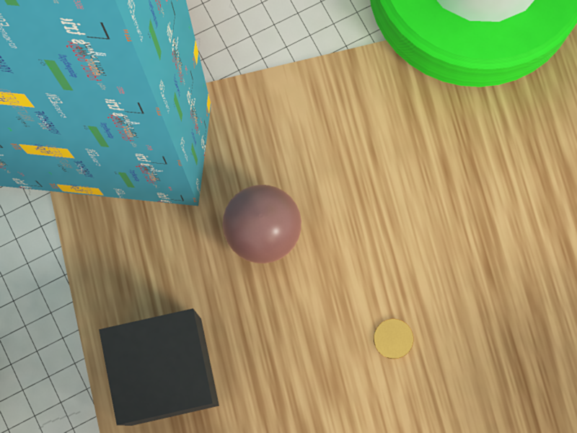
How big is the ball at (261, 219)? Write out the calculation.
True size ≈ 3.9 cm
Edges: (261, 185), (261, 263)
Size in pixels = 263 - 185 = 78 px
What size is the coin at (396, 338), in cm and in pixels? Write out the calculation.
True size ≈ 2.0 cm
Edges: (373, 338), (413, 338)
Size in pixels = 413 - 373 = 40 px
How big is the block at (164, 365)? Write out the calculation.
True size ≈ 4.8 cm
Edges: (108, 378), (208, 356)
Size in pixels = √((208 - 108)² + (378 - 356)²) = 102 px
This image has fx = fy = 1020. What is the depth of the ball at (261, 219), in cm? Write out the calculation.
Depth = focal length · true size / size in pixels = 1020 · 3.9 / 78 = 51.0 cm
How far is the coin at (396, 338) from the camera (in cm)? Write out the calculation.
Depth = focal length · true size / size in pixels = 1020 · 2.0 / 40 = 51.0 cm
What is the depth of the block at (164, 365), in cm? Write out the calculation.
Depth = focal length · true size / size in pixels = 1020 · 4.8 / 102 = 48.0 cm
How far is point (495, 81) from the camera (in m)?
0.540
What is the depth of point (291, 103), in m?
0.548
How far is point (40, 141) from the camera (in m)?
0.438
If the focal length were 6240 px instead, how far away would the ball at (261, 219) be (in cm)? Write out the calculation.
Depth = focal length · true size / size in pixels = 6240 · 3.9 / 78 = 312.0 cm
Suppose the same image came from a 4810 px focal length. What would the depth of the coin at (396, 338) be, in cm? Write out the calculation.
Depth = focal length · true size / size in pixels = 4810 · 2.0 / 40 = 240.5 cm
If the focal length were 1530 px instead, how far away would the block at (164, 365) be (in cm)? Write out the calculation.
Depth = focal length · true size / size in pixels = 1530 · 4.8 / 102 = 72.0 cm
